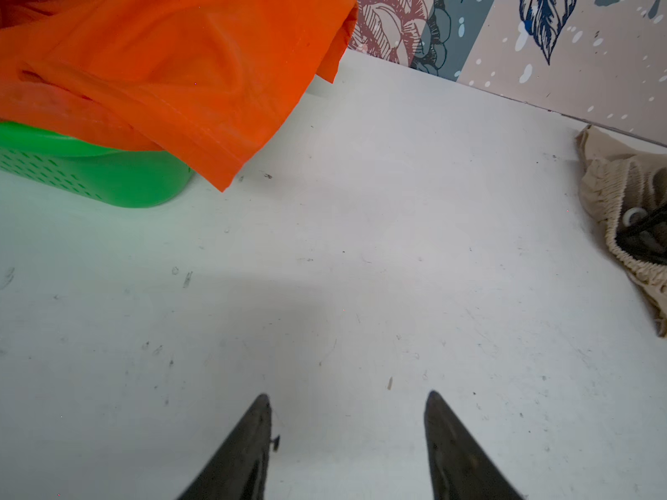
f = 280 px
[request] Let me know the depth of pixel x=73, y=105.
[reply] 11.7 centimeters.
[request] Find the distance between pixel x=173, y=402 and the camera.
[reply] 17.0 centimeters.
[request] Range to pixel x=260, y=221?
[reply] 23.8 centimeters.
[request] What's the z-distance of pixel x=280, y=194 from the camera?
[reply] 25.5 centimeters.
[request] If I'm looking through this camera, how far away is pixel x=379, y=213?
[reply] 27.0 centimeters.
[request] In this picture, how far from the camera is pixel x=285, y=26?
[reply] 18.7 centimeters.
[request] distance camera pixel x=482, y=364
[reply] 22.0 centimeters.
